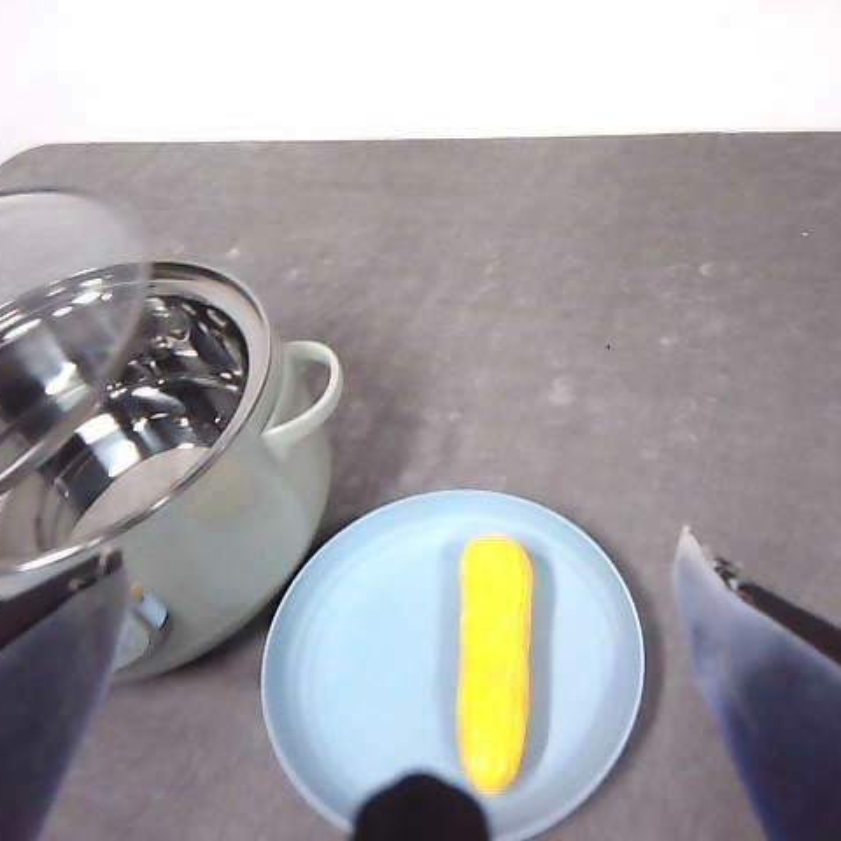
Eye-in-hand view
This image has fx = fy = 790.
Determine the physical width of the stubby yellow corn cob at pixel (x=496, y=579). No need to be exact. 3 cm.
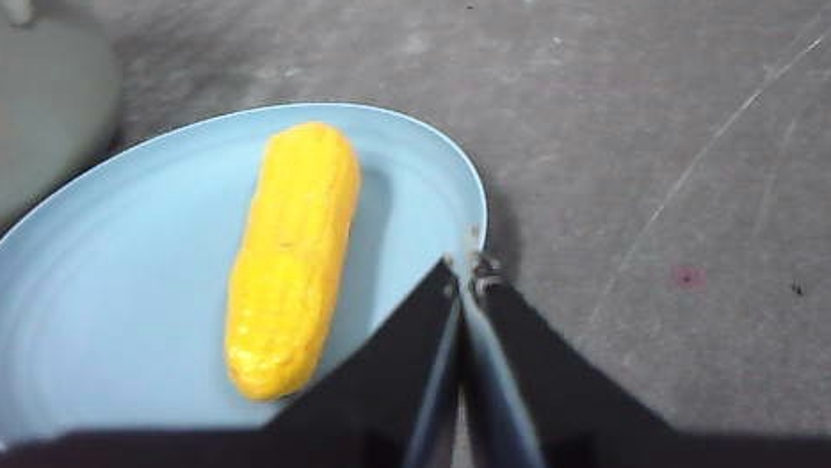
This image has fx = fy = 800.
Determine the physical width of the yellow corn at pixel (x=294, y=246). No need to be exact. 4 cm.
